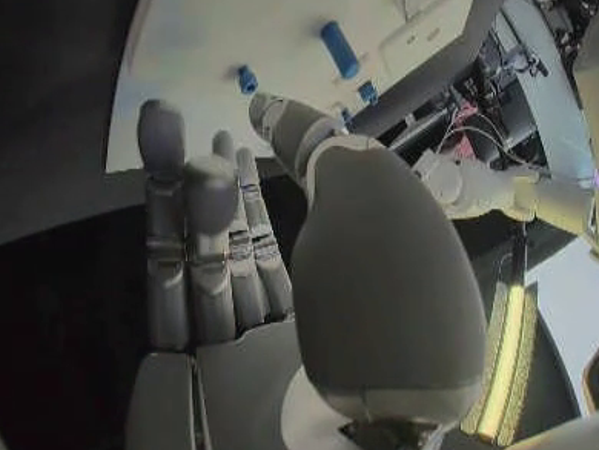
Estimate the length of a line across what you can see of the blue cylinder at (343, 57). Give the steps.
Physical size ≈ 4.2 cm
Opposite edges: (326, 25), (354, 76)
Apparent size = sqrt((354 - 326)^2 + (76 - 25)^2) = 58 px
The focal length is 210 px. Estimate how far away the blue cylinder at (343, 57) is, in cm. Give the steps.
Depth = focal length * physical size / apparent size = 210 * 4.2 / 58 = 15.2 cm
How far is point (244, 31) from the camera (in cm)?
11.9
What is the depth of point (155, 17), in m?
0.076
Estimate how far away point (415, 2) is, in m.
0.140
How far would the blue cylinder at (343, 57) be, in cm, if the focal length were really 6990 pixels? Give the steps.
Depth = focal length * physical size / apparent size = 6990 * 4.2 / 58 = 506.2 cm
